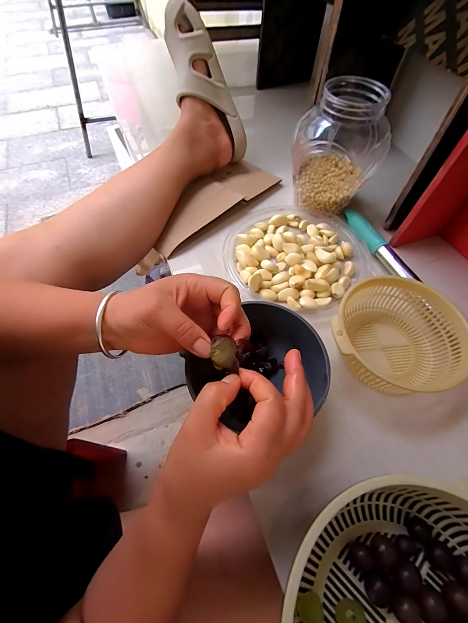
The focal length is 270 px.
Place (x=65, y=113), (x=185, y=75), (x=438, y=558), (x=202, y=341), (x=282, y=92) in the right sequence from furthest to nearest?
(x=65, y=113)
(x=282, y=92)
(x=185, y=75)
(x=438, y=558)
(x=202, y=341)

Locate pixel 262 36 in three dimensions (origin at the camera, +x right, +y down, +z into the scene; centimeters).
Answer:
(7.5, -72.5, 72.3)

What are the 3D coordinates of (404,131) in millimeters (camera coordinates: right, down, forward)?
(398, -420, 640)

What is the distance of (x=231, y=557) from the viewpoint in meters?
0.332

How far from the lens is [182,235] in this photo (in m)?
0.469

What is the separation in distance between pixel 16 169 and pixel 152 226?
152.6 cm

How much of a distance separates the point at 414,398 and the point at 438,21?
1.815 feet

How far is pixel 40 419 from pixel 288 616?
1.312ft

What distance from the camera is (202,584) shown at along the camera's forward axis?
1.062 feet

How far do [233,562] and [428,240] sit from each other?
0.581 m

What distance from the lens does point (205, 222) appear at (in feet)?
1.573

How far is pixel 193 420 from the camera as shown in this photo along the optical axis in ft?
0.651

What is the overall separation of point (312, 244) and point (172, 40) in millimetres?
431

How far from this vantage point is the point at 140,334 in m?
0.244

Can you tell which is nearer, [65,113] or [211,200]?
[211,200]

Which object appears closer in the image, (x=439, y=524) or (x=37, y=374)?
(x=439, y=524)

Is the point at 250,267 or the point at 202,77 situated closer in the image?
the point at 250,267

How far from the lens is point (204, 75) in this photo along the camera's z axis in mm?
496

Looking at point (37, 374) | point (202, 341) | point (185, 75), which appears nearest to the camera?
point (202, 341)

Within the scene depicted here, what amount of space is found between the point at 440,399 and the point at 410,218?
27.6cm

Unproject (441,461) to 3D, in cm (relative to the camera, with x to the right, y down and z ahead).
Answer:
(23.2, 16.8, 30.7)

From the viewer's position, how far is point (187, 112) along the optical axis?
506mm

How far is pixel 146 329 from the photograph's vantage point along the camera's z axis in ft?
0.778
